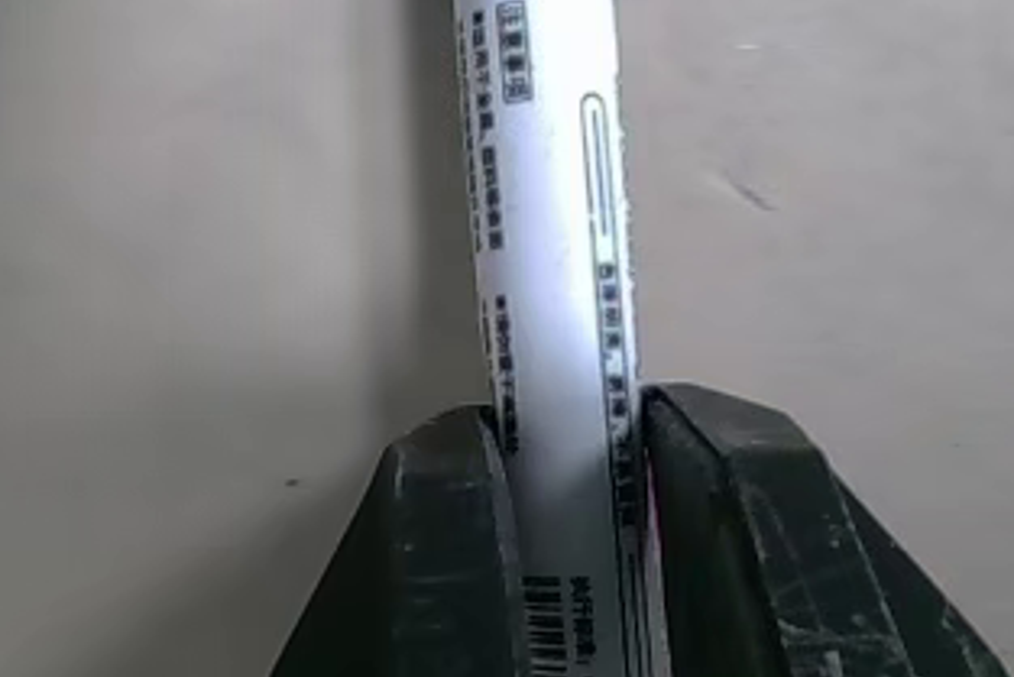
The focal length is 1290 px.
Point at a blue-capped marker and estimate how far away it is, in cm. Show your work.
Location: (539, 50)
Edge pixels: (483, 311), (629, 298)
Apparent size = √((629 - 483)² + (311 - 298)²) = 147 px
Actual size ≈ 1.1 cm
Distance = focal length · actual size / apparent size = 1290 · 1.1 / 147 = 9.7 cm
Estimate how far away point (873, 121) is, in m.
0.11
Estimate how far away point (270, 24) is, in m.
0.12
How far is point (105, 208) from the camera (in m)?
0.11
